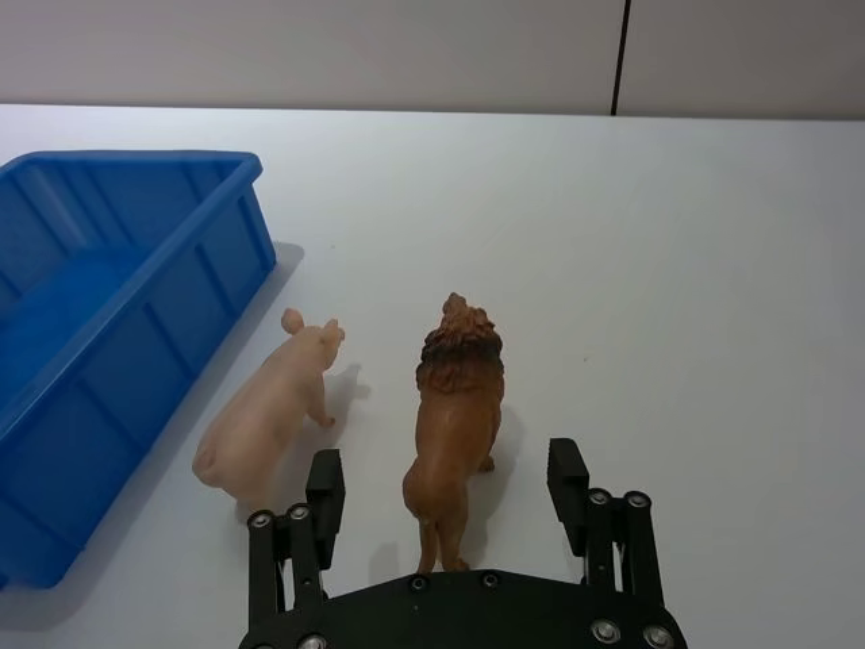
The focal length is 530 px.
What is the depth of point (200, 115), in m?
0.554
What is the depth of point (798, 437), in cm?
22.8
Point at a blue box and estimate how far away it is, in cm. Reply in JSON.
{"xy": [95, 233], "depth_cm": 38.1}
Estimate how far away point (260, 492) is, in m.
0.205
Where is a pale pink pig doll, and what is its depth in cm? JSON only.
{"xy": [248, 438], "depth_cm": 19.7}
